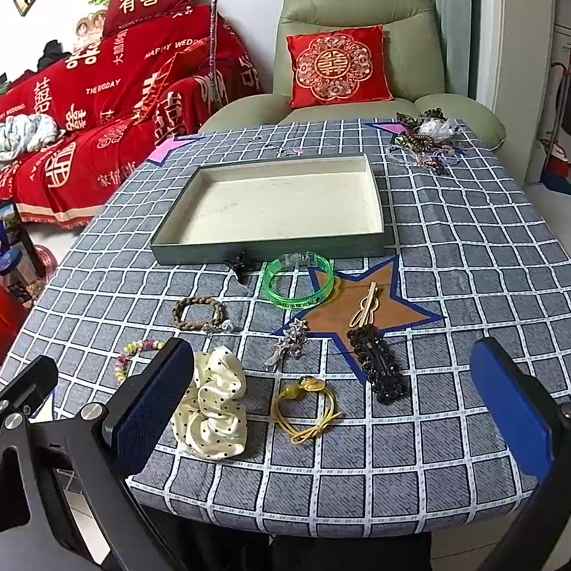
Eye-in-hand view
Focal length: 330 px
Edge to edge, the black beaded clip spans 31 millimeters.
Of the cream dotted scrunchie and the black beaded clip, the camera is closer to the cream dotted scrunchie.
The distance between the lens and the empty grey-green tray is 374 millimeters.
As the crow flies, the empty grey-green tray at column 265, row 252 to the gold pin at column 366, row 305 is 132 millimeters.
